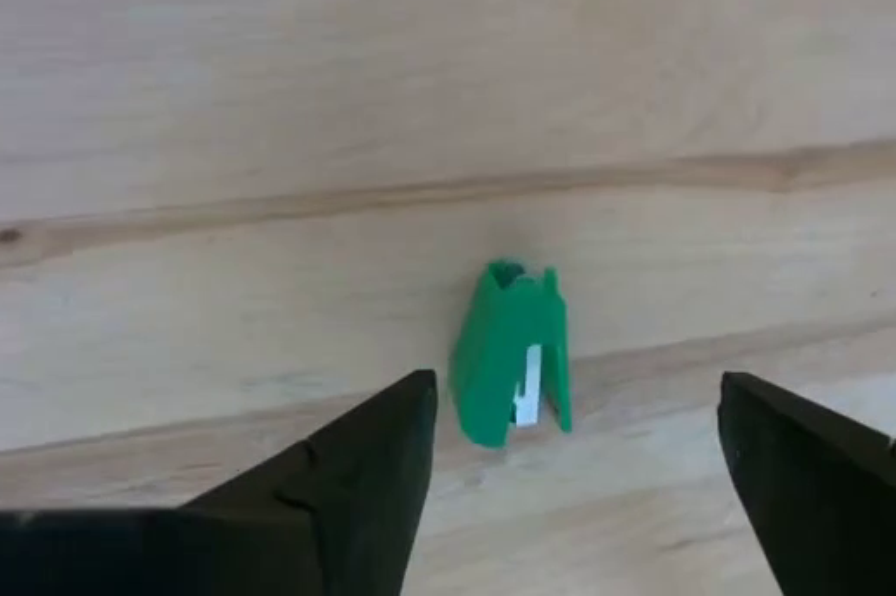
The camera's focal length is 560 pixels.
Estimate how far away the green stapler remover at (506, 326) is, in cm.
12.6
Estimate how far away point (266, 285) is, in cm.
11.8
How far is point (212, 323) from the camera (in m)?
0.118
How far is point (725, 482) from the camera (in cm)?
17.1
